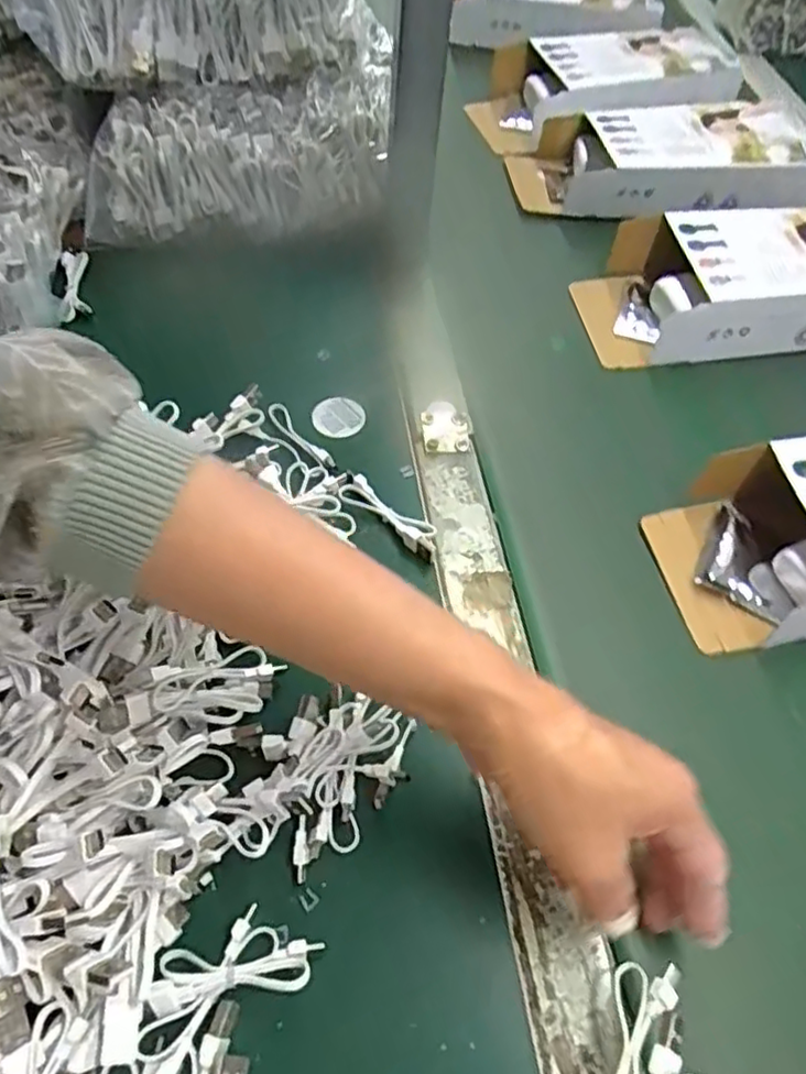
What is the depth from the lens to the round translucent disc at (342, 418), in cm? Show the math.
Edges: (310, 417), (366, 417)
Real size parallel to the image plane: about 3.7 cm
Size in the image = 366 - 310 = 56 px
Focal length: about 720 px
Distance from the camera = focal length * real size / size in the image = 720 * 3.7 / 56 = 47.6 cm
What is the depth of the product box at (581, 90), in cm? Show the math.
Edges: (466, 113), (718, 46)
Real size parallel to the image plane: about 25.7 cm
Size in the image = sqrt((718 - 466)^2 + (113 - 46)^2) = 261 px
Distance from the camera = focal length * real size / size in the image = 720 * 25.7 / 261 = 70.9 cm
